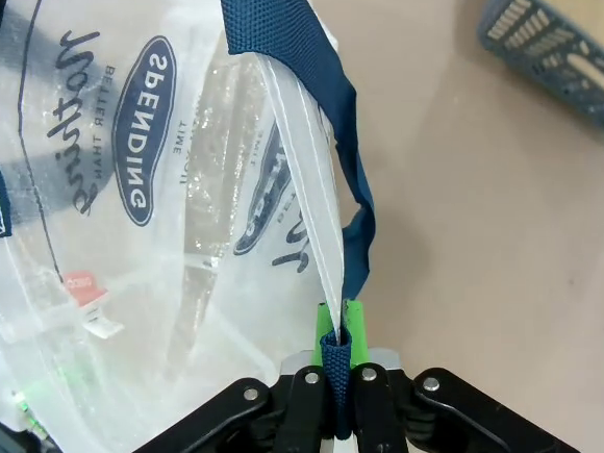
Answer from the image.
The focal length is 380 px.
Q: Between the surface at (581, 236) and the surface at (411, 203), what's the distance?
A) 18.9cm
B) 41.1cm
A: A
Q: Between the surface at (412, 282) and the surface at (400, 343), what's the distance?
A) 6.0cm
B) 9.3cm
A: A
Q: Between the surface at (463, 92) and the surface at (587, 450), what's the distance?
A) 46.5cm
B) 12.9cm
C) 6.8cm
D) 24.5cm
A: A
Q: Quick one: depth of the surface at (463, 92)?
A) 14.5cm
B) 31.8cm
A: B
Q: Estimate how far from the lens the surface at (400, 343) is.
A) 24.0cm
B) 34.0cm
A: B
